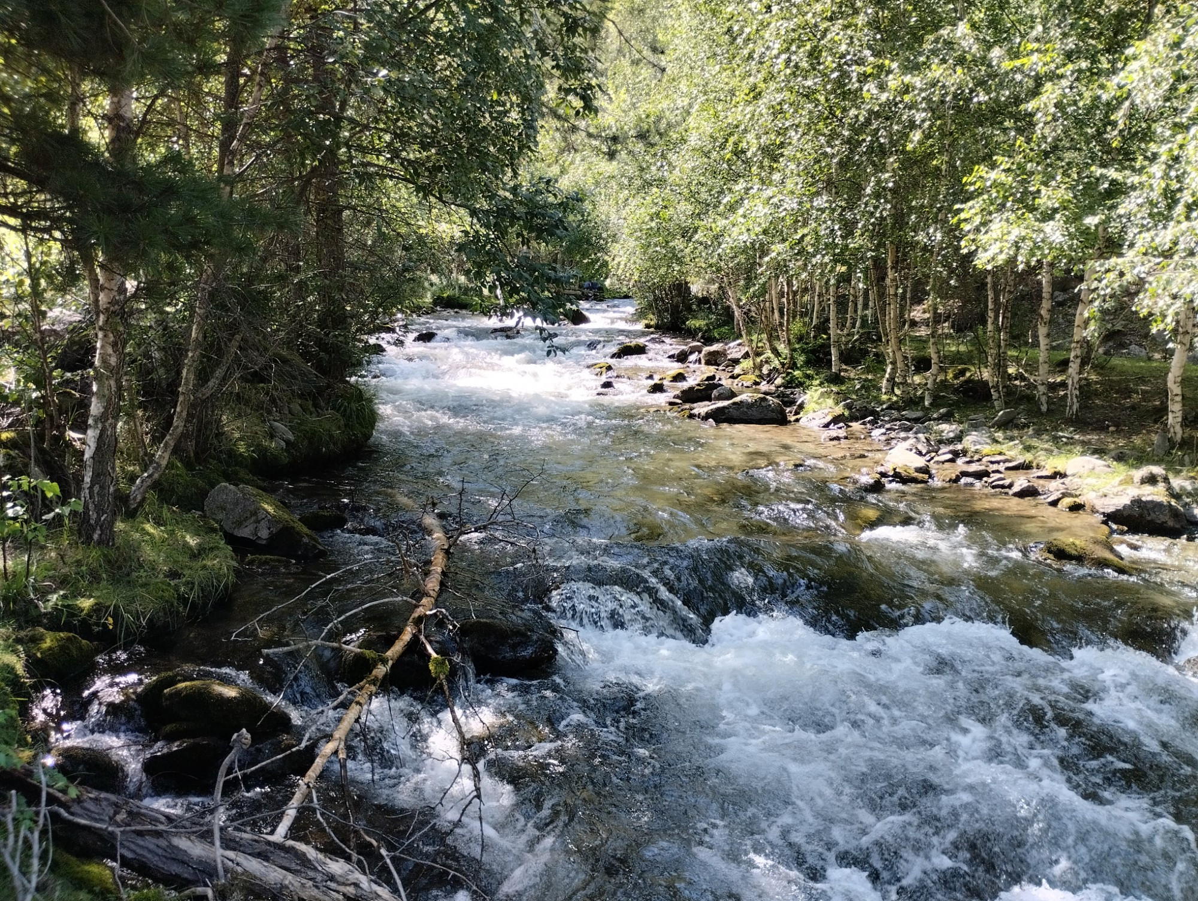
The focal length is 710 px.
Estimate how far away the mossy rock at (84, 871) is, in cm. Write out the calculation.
Endpoints: (52, 859), (118, 892)
Real size ≈ 31.6 cm
Size in pixels = √((118 − 52)² + (892 − 859)²) = 74 px
Distance = focal length × real size ÷ size in pixels = 710 × 31.6 ÷ 74 = 303.2 cm
